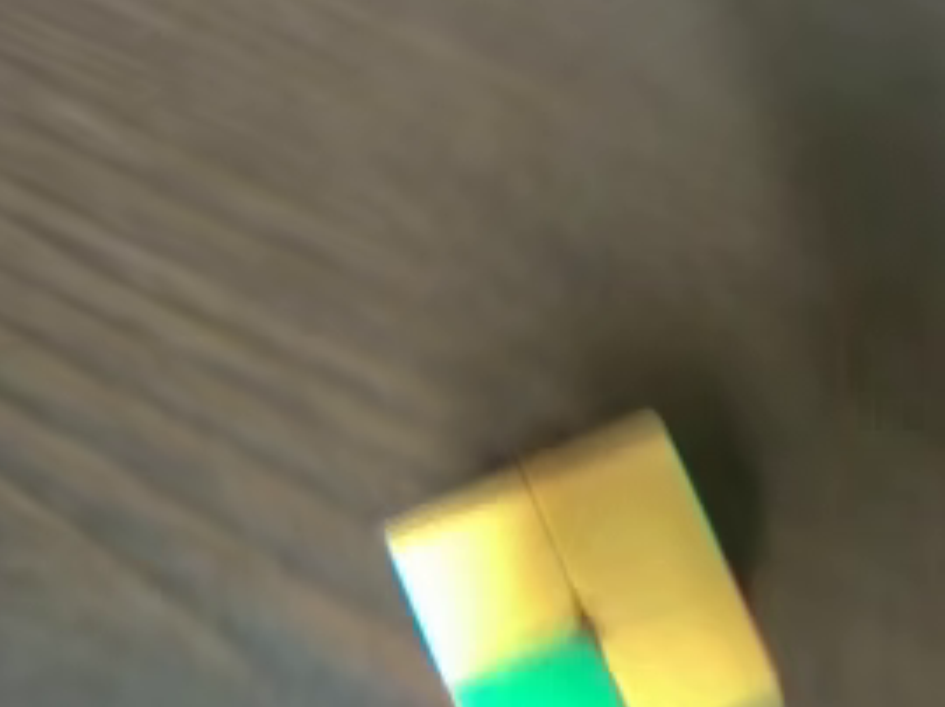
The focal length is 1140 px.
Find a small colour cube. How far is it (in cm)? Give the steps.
Position in the image: (575, 593)
Edges: (449, 682), (721, 562)
Span in the image = sqrt((721 - 449)**2 + (682 - 562)**2) = 297 px
Actual span ~ 4.7 cm
Distance from the camera = focal length * actual span / span in the image = 1140 * 4.7 / 297 = 18.0 cm
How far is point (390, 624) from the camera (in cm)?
22.7
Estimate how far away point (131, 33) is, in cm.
24.0
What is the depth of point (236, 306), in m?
0.233
